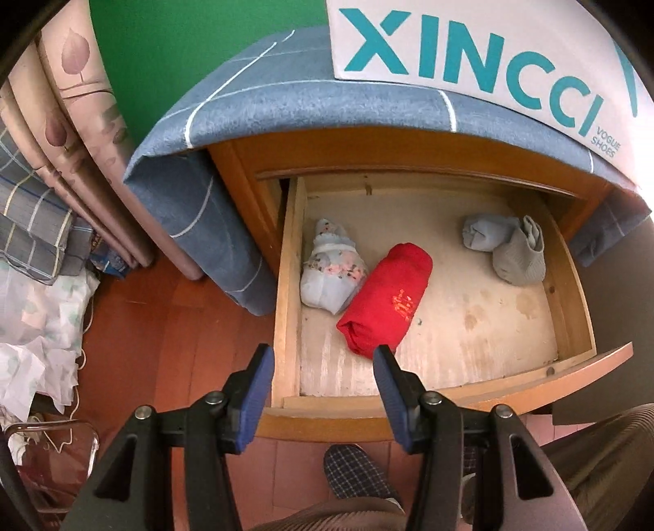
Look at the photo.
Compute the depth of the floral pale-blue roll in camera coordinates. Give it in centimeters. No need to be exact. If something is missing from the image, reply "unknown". roughly 28cm
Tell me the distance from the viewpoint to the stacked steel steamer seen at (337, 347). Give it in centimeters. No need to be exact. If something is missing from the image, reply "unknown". unknown
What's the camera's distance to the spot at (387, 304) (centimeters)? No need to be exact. roughly 24cm
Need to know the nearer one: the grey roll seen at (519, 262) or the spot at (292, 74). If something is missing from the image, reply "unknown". the spot at (292, 74)
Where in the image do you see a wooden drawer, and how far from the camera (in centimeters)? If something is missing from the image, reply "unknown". (288, 286), 24cm
